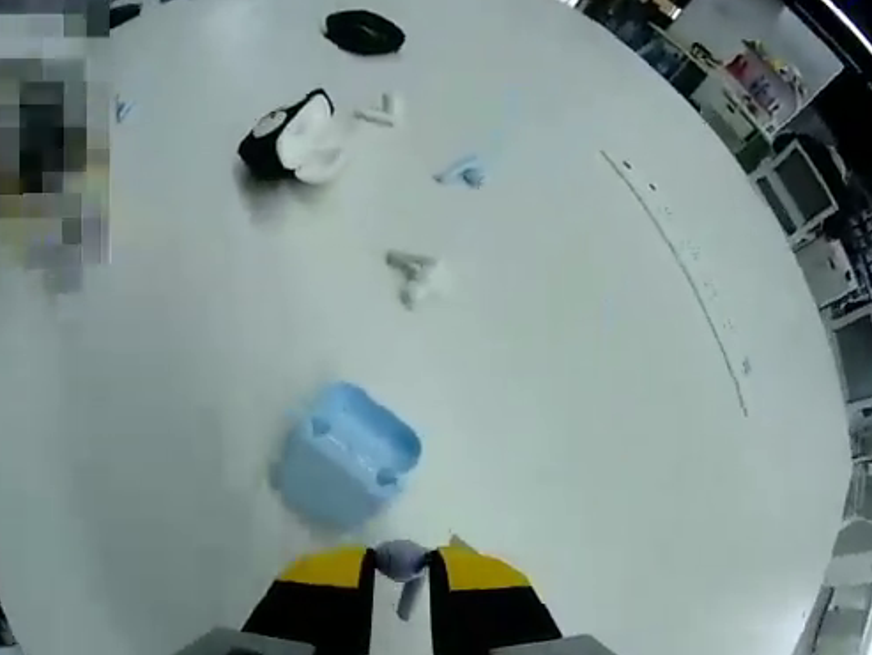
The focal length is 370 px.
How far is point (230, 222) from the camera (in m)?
0.179
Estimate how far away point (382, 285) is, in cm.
18.6
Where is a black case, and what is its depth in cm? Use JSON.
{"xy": [292, 137], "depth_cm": 16.4}
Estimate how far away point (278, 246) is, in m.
0.180
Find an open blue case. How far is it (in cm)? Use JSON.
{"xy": [344, 452], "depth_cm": 13.2}
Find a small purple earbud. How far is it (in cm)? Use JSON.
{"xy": [402, 562], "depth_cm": 11.3}
